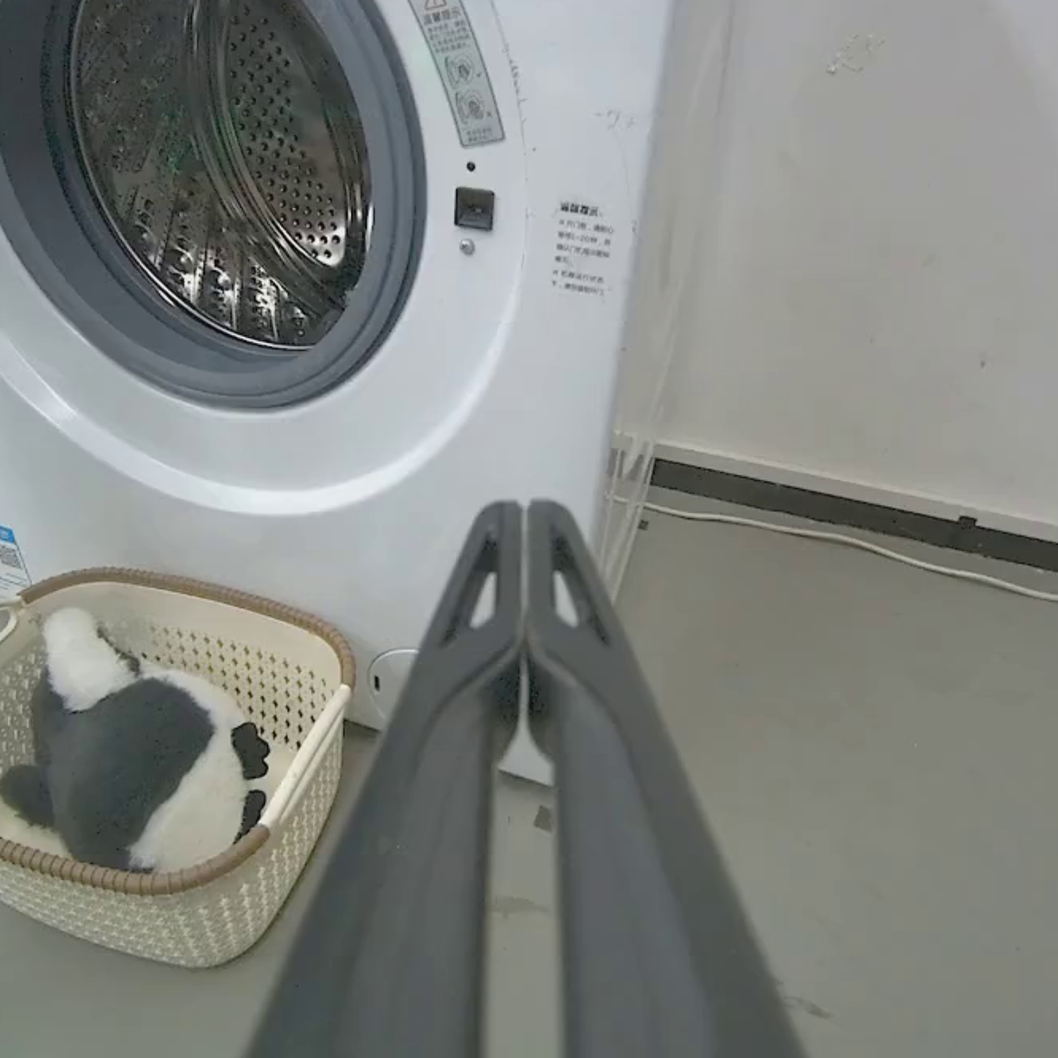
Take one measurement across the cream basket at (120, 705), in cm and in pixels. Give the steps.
Actual size ~ 25.7 cm
Endpoints: (48, 923), (163, 576)
Size in pixels = sqrt((163 - 48)**2 + (923 - 576)**2) = 366 px
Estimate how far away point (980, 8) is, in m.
0.72
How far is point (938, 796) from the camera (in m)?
0.69
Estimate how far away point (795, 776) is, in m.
0.70
